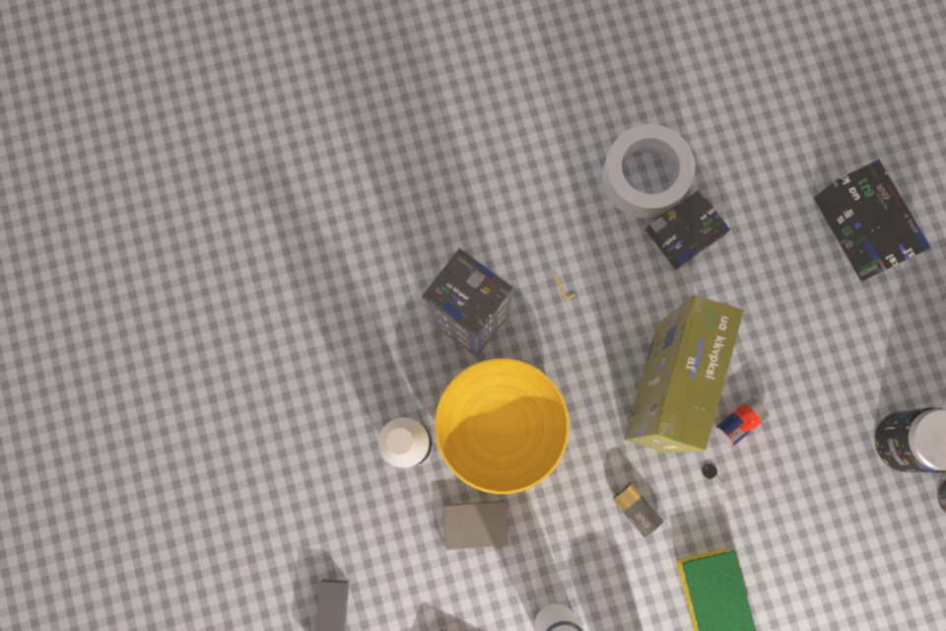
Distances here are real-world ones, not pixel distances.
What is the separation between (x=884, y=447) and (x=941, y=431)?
85 mm

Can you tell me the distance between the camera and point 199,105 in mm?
1253

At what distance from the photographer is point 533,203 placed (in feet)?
4.02

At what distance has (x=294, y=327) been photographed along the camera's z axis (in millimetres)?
1201

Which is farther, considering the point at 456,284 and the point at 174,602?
the point at 174,602

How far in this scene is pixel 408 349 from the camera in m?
1.20

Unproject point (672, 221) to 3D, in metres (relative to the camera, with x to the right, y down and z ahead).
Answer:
(0.261, -0.123, 1.190)

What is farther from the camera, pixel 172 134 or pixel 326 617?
pixel 172 134

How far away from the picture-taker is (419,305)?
120.4cm

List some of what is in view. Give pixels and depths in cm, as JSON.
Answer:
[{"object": "battery", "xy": [638, 510], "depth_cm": 112.6}]

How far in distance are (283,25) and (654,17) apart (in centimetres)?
51.8

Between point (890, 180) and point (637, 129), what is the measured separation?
1.057 feet

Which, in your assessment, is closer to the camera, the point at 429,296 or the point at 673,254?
the point at 429,296

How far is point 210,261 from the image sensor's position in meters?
1.22

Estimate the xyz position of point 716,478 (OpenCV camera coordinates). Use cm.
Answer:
(31.1, 20.8, 116.1)

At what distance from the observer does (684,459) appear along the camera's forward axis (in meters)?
1.17

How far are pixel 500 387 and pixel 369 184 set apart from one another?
1.074ft

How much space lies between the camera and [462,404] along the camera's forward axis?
1168 mm
